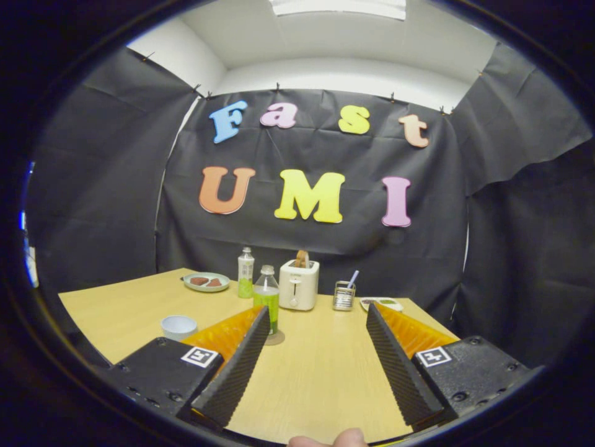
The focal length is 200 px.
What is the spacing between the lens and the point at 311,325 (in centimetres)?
54.3

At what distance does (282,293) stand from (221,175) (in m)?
0.80

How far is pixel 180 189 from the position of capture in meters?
1.04

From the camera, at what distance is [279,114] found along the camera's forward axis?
1092 mm

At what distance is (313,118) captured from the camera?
3.507 ft

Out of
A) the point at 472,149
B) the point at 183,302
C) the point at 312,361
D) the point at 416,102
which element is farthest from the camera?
the point at 416,102

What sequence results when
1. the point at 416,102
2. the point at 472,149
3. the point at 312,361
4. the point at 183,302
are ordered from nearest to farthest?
1. the point at 312,361
2. the point at 183,302
3. the point at 472,149
4. the point at 416,102

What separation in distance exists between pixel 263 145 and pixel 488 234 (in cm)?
133.6

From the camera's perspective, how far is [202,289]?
0.69m

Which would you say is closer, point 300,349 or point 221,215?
point 300,349

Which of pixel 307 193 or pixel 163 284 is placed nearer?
pixel 163 284

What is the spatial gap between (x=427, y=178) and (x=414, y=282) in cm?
66.2

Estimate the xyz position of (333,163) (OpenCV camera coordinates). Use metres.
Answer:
(0.189, -0.373, 1.026)

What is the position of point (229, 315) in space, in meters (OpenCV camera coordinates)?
(-0.222, 0.323, 0.533)

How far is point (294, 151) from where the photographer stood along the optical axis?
3.457ft

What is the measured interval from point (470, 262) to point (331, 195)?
88.0cm

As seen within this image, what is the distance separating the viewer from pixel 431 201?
0.91 meters

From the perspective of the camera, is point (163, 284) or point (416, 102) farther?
point (416, 102)

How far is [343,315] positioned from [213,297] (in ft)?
1.59

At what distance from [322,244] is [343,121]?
0.85 m

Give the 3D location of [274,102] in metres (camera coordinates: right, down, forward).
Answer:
(-0.187, -0.938, 1.115)

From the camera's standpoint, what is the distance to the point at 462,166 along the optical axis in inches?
33.13

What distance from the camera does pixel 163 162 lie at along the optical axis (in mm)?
1007
